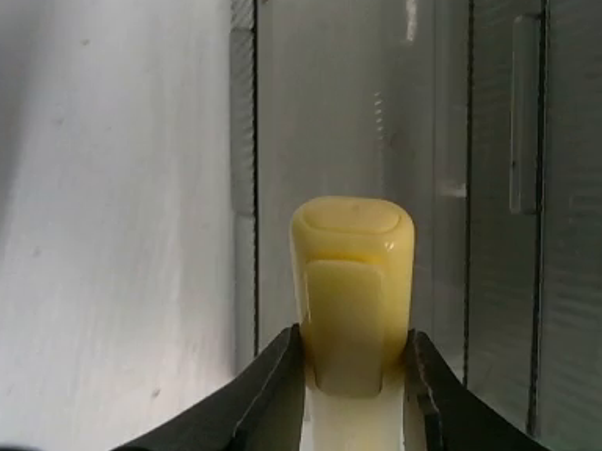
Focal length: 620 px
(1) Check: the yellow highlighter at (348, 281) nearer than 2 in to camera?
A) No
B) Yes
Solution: A) No
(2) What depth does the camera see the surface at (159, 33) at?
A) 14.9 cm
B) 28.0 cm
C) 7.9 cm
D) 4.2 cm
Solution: B) 28.0 cm
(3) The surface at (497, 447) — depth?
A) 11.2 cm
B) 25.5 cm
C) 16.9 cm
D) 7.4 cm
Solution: D) 7.4 cm
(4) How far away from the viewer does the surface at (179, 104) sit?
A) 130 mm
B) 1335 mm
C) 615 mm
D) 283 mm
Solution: D) 283 mm
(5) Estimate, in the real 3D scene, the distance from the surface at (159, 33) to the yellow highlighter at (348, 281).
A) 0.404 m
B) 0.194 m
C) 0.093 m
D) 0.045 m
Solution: B) 0.194 m
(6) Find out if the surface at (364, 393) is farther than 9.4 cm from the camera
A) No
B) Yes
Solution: B) Yes
